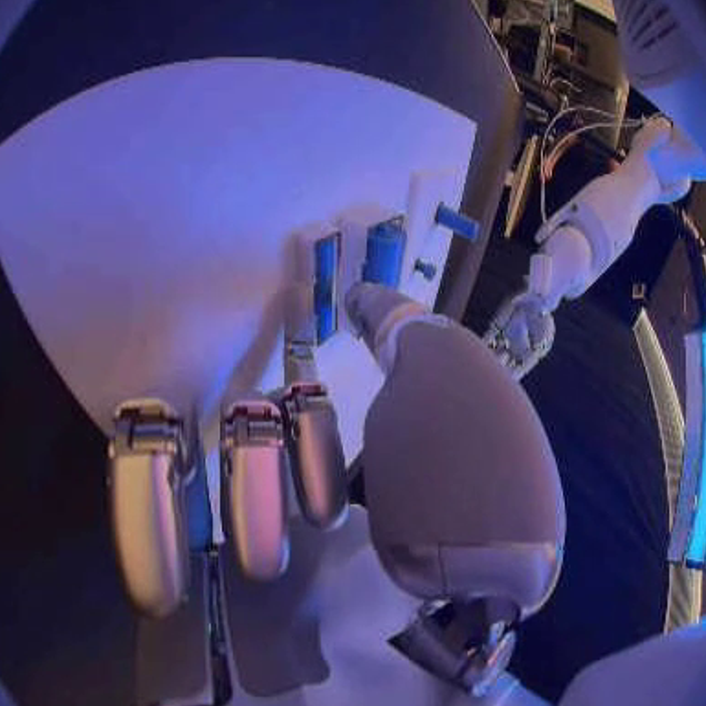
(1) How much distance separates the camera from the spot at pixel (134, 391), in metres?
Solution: 0.077 metres
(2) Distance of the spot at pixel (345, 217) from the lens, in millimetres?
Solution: 138 millimetres
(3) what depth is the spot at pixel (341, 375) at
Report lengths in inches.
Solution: 8.6 inches
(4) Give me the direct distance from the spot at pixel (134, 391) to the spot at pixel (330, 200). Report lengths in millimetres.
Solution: 119 millimetres
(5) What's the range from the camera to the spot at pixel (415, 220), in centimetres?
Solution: 20.6 centimetres
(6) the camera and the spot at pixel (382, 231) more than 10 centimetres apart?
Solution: yes
